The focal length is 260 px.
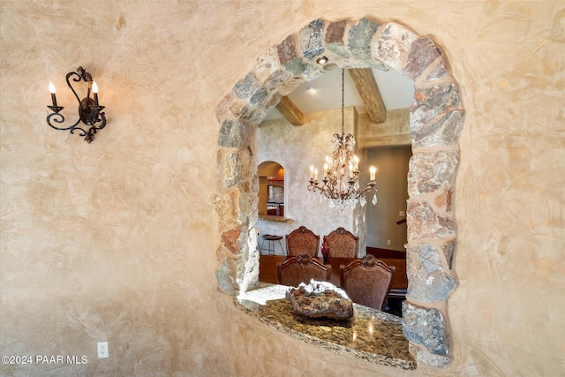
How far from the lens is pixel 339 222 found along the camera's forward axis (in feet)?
14.9

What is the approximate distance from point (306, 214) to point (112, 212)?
352cm

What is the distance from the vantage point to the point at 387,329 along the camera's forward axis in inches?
50.7

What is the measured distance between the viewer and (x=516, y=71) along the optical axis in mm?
887

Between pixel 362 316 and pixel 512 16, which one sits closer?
pixel 512 16

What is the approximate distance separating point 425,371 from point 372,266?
956mm

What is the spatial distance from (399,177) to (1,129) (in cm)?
654

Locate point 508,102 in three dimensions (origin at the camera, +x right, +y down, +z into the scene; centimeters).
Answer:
(79, -30, 90)

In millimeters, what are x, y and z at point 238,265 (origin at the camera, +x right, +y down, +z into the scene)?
(-263, 462, 1557)

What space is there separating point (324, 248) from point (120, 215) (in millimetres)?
2250

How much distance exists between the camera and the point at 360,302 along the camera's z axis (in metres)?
2.00

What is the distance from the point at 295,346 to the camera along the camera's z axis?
130 centimetres

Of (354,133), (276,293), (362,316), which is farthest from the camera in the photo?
(354,133)

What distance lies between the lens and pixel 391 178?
6.37m

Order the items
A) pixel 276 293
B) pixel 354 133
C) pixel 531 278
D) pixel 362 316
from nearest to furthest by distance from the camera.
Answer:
pixel 531 278, pixel 362 316, pixel 276 293, pixel 354 133

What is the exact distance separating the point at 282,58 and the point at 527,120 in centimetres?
105

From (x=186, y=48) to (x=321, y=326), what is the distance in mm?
1815

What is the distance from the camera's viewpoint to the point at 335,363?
1197 millimetres

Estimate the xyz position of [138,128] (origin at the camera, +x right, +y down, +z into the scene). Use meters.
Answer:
(-0.95, -0.39, 1.70)

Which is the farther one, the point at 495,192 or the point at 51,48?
the point at 51,48

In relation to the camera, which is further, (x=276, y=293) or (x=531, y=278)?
(x=276, y=293)

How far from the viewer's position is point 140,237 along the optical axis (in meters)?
1.70

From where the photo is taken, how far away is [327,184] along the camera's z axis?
11.7 feet
